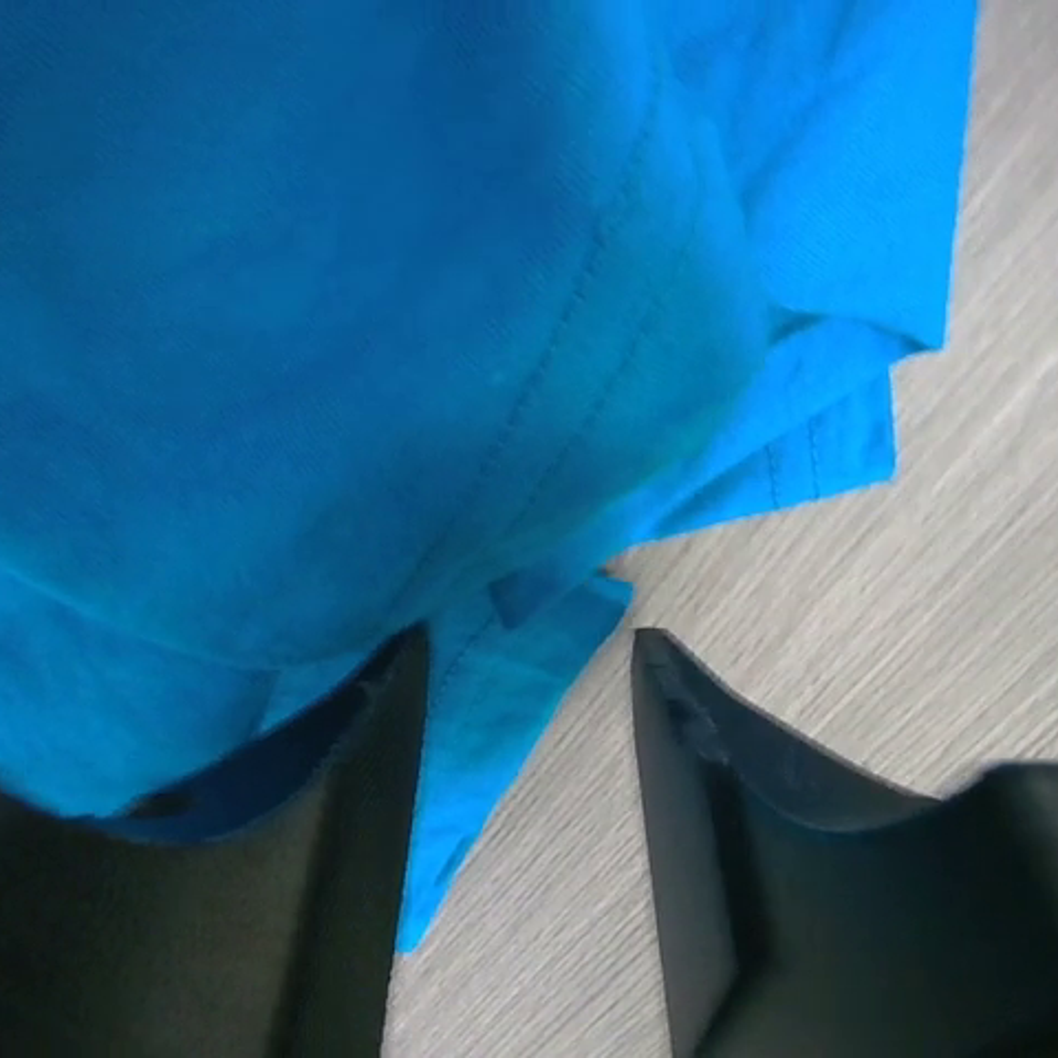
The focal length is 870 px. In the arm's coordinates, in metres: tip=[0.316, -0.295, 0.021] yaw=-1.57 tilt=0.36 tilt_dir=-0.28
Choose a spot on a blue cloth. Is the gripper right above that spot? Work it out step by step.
Blue cloth: at (292, 329)
Where the gripper would land: (535, 639)
Error right in the image ~ -0.032 m
Error up in the image ~ 0.058 m
Image right, in the arm's axes = (cos(yaw), sin(yaw)) = (cos(-1.57), sin(-1.57)) = (0.001, -1.000)
Image up, in the arm's axes = (-sin(yaw), cos(yaw)) = (1.000, 0.001)
Move = error right * image right + error up * image up = -0.032 * (0.001, -1.000) + 0.058 * (1.000, 0.001) = (0.058, 0.032) m
Target = tip + move = (0.316, -0.295) + (0.058, 0.032) = (0.374, -0.263) m
Length of the move = sqrt(0.058**2 + 0.032**2) = 0.066 m
Lined up (within 0.02 m)? 0.066 >= 0.02, so no
